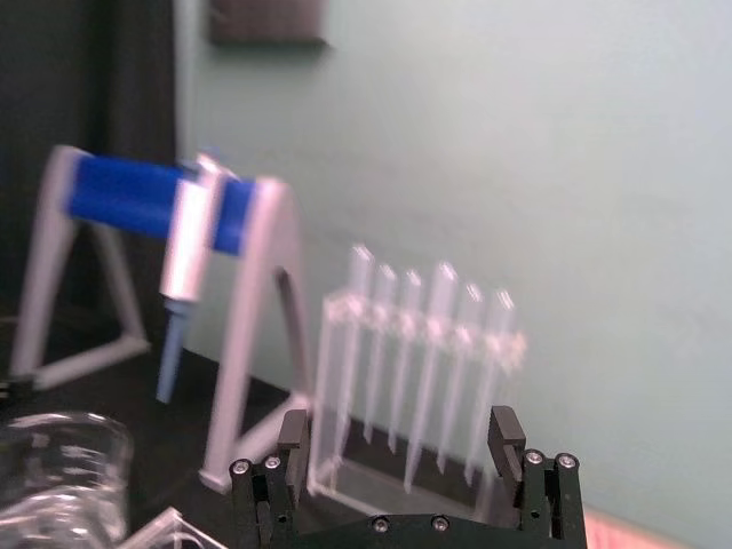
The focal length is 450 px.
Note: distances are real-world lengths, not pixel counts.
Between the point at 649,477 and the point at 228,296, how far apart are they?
0.852 metres

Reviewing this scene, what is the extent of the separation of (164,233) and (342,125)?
0.441 metres

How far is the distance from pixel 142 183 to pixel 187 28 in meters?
0.613

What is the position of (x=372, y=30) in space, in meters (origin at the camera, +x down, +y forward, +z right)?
(-0.397, 0.724, 0.012)

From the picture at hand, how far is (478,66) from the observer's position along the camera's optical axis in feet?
2.161

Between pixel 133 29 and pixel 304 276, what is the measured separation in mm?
560

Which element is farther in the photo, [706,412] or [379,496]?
[706,412]

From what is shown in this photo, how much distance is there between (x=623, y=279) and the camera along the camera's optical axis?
62.7 cm

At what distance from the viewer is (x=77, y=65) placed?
780mm

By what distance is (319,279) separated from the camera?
2.898 feet

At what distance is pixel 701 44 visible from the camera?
53.0 cm

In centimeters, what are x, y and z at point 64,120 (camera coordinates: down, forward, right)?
(-27.4, 78.9, -53.1)

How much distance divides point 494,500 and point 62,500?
0.354 meters

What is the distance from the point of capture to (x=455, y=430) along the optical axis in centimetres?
75.7

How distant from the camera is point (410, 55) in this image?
0.704 meters

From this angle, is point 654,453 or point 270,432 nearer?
point 270,432

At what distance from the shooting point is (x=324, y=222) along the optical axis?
0.849m

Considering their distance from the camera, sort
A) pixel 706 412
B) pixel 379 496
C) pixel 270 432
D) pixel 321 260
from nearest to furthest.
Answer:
pixel 379 496 → pixel 270 432 → pixel 706 412 → pixel 321 260

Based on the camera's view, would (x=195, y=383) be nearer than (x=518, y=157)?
Yes

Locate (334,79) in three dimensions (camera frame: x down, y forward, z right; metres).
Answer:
(-0.339, 0.775, -0.053)

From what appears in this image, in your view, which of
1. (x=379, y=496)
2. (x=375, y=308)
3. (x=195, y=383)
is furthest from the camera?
(x=195, y=383)

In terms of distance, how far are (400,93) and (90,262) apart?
2.265 ft

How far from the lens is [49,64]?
0.750 meters
